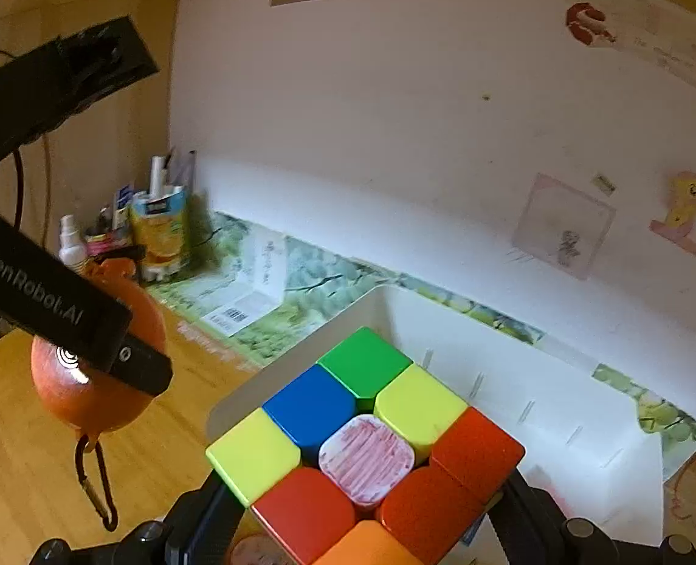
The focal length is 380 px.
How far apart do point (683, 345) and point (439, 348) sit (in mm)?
240

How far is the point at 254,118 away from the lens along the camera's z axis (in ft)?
1.34

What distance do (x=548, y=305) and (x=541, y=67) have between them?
20.3 centimetres

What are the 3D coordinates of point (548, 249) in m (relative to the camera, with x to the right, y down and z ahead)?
(0.164, -0.033, 0.280)

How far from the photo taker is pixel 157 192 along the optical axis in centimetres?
45.0

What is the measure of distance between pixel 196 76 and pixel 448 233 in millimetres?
403

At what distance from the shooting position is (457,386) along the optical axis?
0.36 m

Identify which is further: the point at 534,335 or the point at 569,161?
the point at 534,335

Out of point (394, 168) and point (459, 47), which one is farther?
point (394, 168)

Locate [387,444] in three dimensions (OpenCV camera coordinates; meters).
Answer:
(0.009, 0.039, 0.084)

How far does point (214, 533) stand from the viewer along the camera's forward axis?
7.0 cm

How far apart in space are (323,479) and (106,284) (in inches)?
5.48

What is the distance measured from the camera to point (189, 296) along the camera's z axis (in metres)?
0.48

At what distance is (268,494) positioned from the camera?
74mm

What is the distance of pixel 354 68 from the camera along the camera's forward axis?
0.32m

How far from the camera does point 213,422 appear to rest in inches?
8.12

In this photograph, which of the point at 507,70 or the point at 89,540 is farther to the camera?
the point at 507,70

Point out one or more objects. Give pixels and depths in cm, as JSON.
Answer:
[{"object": "white bin", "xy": [622, 465], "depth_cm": 25.3}, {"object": "multicoloured puzzle cube", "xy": [366, 471], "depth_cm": 7.9}, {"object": "case", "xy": [99, 405], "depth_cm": 12.4}, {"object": "carton", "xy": [160, 228], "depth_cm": 45.9}]
